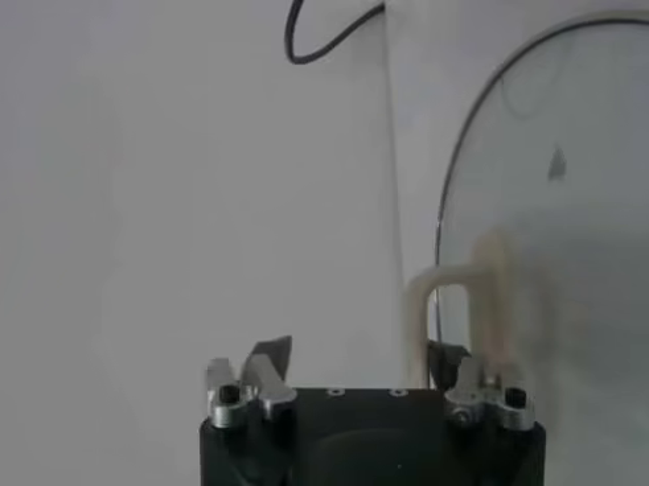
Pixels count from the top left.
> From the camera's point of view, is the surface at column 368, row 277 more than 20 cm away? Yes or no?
yes
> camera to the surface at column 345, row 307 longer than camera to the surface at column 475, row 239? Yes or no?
yes
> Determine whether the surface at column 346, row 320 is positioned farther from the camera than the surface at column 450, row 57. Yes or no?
yes
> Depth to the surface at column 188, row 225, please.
44.5 cm
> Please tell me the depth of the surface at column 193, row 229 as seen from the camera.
44.6 cm
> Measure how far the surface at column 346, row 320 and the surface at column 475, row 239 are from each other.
21.7 cm
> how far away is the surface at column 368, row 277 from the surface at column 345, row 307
3.9 cm
